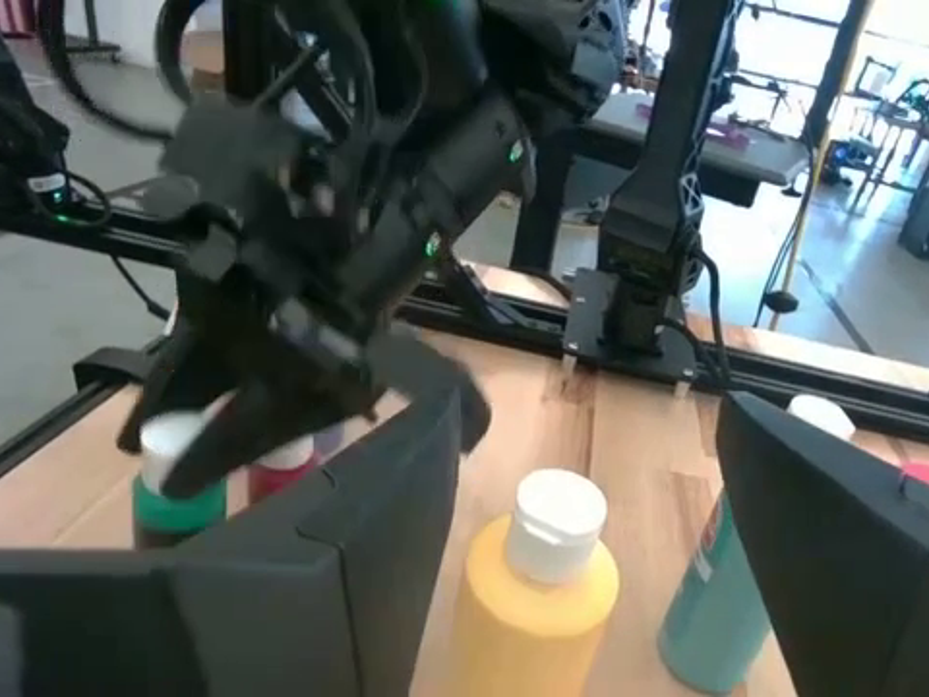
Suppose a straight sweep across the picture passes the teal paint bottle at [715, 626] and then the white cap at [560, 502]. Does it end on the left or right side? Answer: left
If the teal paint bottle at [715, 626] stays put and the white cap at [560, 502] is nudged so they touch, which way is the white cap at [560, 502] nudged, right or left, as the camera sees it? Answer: right
